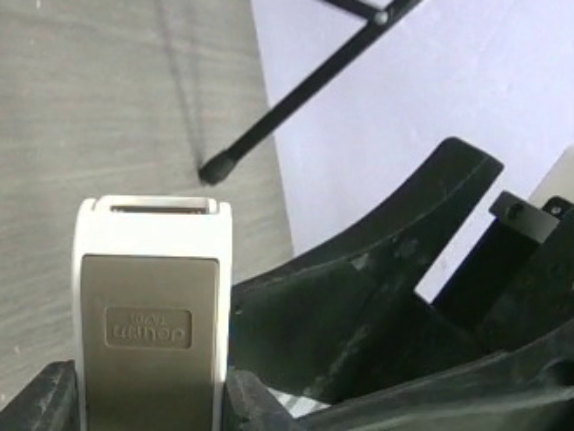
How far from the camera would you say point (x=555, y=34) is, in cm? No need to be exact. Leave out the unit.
72
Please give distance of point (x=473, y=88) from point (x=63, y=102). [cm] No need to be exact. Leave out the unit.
45
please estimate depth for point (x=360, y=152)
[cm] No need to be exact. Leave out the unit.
76
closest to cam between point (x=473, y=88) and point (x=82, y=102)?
point (x=82, y=102)
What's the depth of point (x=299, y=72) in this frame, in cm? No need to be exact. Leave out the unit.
76
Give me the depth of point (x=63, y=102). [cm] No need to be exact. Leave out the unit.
40
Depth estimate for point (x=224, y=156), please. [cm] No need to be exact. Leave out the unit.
55
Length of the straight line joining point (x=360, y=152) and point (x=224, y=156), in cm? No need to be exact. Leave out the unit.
24
